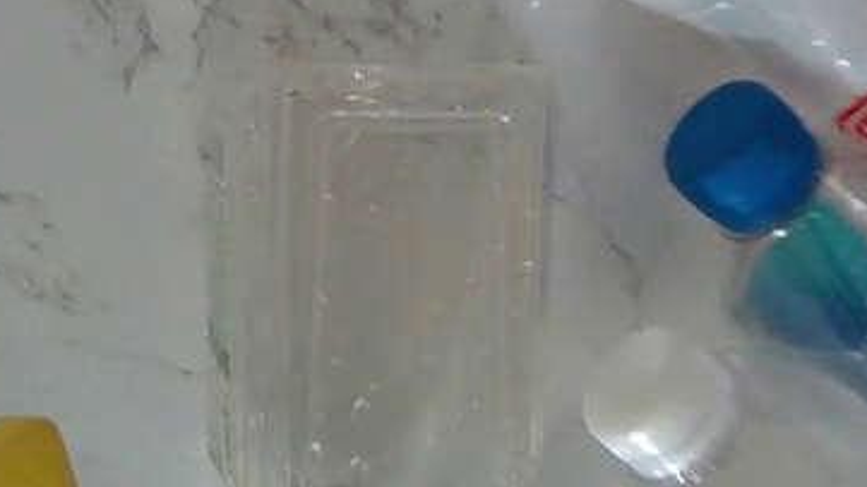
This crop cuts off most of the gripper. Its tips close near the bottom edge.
For alignment with the red-labelled bottle at pixel 865,15, would you move the gripper left or right?
A: right
B: left
A
What's the distance from my viewpoint to the red-labelled bottle at pixel 865,15?
A: 193mm
B: 787mm
C: 390mm
D: 1591mm
A
I'd like to know the vertical offset, gripper frame, from my fingers' line to the red-labelled bottle at pixel 865,15.
Up by 7mm
